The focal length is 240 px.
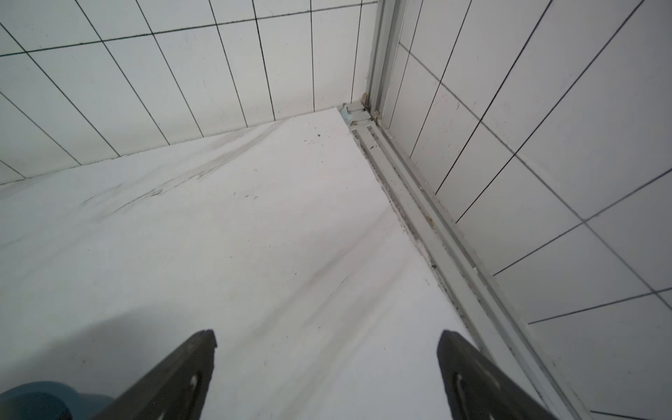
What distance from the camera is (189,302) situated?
25.2cm

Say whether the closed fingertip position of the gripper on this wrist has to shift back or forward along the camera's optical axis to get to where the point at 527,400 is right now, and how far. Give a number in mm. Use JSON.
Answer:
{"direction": "back", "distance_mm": 33}

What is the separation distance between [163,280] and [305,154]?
243mm

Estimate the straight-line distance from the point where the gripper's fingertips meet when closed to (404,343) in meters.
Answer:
0.17

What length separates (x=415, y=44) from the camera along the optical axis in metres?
0.35

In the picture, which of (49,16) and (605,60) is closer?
(605,60)

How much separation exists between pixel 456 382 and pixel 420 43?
1.287ft

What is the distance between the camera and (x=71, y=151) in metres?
0.36

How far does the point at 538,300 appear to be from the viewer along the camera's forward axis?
0.27m

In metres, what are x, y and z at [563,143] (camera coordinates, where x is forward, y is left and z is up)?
(0.215, -0.217, 0.057)

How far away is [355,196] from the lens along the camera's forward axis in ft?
1.09

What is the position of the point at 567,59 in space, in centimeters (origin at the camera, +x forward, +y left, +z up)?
(19.6, -20.1, 11.7)

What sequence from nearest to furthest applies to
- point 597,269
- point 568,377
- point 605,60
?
point 605,60
point 597,269
point 568,377

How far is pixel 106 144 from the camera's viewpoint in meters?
0.37

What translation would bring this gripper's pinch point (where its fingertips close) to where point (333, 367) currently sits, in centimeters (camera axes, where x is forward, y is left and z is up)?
(12.7, -0.6, -8.8)

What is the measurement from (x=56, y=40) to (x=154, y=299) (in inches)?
12.07

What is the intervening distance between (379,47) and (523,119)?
242 millimetres

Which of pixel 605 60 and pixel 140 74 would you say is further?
pixel 140 74

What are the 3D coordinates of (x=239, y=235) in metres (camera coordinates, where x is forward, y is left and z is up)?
(0.297, 0.110, -0.029)

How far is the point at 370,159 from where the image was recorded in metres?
0.38

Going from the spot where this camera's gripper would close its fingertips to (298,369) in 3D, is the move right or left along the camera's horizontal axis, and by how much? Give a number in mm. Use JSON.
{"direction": "left", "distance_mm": 28}

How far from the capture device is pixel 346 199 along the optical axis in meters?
0.33

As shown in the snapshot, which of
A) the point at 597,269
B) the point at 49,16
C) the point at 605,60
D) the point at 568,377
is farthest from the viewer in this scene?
the point at 49,16

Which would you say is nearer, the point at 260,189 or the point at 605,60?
the point at 605,60

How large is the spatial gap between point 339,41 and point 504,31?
223 mm

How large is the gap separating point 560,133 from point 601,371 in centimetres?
21.5

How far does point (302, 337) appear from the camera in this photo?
9.28 inches
